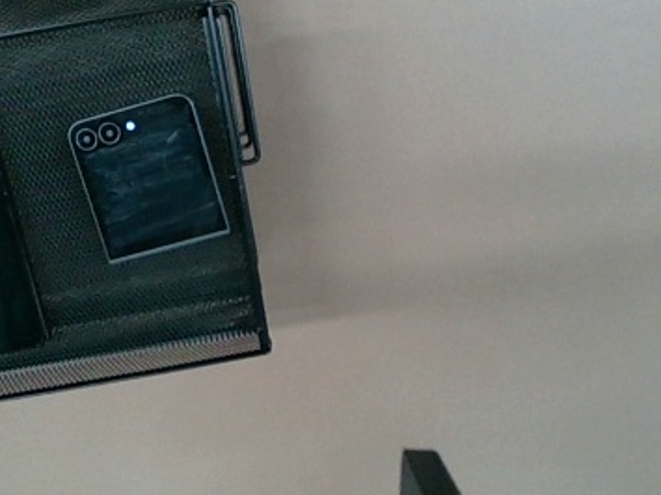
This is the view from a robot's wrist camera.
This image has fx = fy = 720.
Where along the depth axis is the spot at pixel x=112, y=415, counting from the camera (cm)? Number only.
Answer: 57.8
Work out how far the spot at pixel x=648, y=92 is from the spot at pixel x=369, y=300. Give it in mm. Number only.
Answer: 262
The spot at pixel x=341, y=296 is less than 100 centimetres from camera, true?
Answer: Yep
